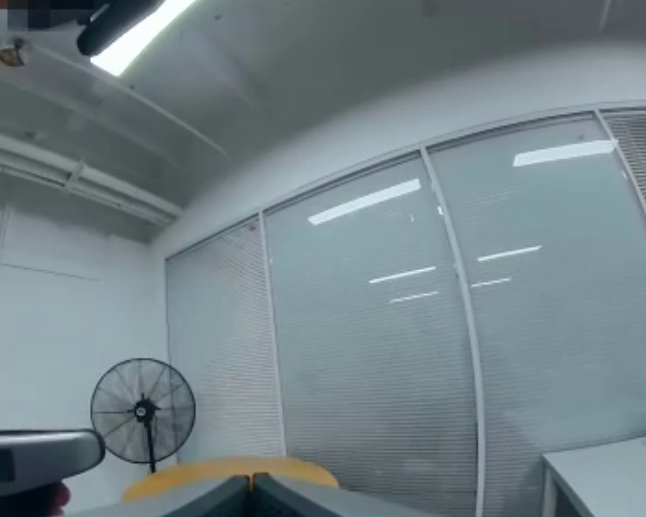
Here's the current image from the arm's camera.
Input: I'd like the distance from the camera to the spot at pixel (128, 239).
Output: 210 cm.
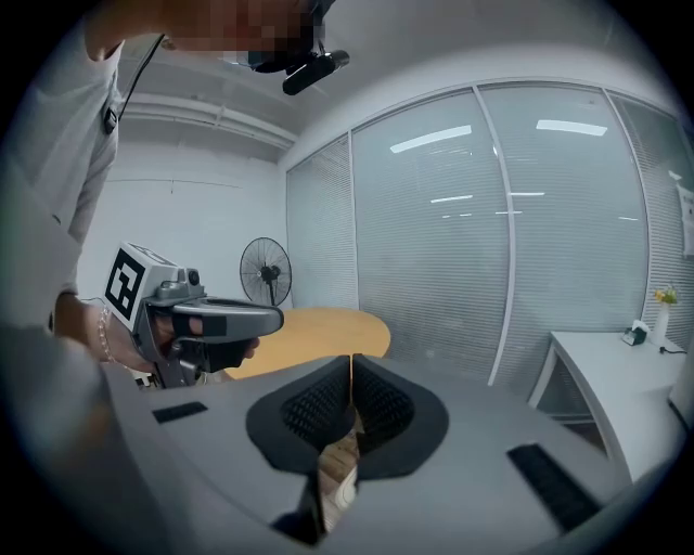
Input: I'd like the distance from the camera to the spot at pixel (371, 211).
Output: 119 cm.
